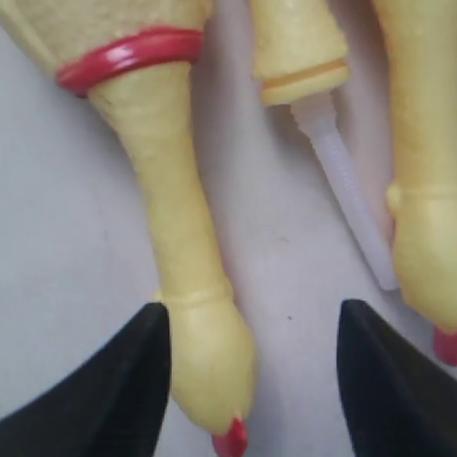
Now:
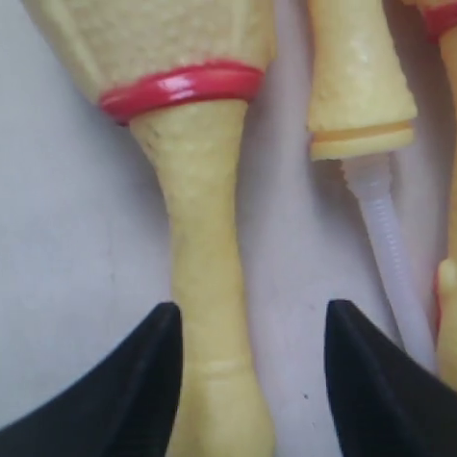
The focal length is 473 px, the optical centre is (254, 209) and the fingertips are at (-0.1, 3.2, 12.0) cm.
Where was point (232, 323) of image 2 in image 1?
[203, 260]
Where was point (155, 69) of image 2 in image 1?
[95, 44]
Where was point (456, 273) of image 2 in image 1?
[400, 194]
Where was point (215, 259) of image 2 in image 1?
[180, 206]
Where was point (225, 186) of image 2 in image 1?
[180, 141]
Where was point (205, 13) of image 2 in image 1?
out of view
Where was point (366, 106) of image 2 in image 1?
[297, 51]
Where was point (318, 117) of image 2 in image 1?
[259, 66]
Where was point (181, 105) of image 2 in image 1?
[125, 73]
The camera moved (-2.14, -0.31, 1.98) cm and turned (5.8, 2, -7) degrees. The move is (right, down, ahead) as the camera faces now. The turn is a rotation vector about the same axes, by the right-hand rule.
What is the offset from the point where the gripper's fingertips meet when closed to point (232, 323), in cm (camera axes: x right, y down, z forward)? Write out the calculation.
Match in image 1: (203, 260)
Lens distortion: small
Corrected for the turn = (203, 260) rotated by (-5.8, -2, 7) degrees = (176, 302)
Shift in x = 176 - 232 = -56 px
Pixels from centre = 176 - 254 = -78 px
Depth = (focal length * move right - pixels from centre * move ahead) / shift = (473 * (-2.14) - (-78) * 1.98) / (-56) = (-1012.22 - (-154.44)) / (-56) = -857.78 / (-56) = 15.3 cm
Right of the camera = (x - centre x) * depth / focal length = (232 - 254) * 15.3 / 473 = -0.7 cm
Down from the camera = (y - centre y) * depth / focal length = (323 - 209) * 15.3 / 473 = 3.7 cm
Offset = (right, down, depth) - fingertips = (-0.7, 3.7, 15.3) - (-0.1, 3.2, 12.0) = (-0.6, 0.5, 3.3) cm
Would closing now pinch that exact spot? no
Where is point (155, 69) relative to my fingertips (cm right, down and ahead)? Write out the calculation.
Match in image 1: (95, 44)
Lens distortion: small
Corrected for the turn = (95, 44) rotated by (-5.8, -2, 7) degrees = (100, 76)
Shift in x = 100 - 155 = -55 px
Pixels from centre = 100 - 254 = -154 px
Depth = (focal length * move right - pixels from centre * move ahead) / shift = (473 * (-2.14) - (-154) * 1.98) / (-55) = (-1012.22 - (-304.92)) / (-55) = -707.3 / (-55) = 12.9 cm
Right of the camera = (x - centre x) * depth / focal length = (155 - 254) * 12.9 / 473 = -2.7 cm
Down from the camera = (y - centre y) * depth / focal length = (69 - 209) * 12.9 / 473 = -3.8 cm
Offset = (right, down, depth) - fingertips = (-2.7, -3.8, 12.9) - (-0.1, 3.2, 12.0) = (-2.6, -7.0, 0.9) cm
Would closing now pinch that exact spot? no
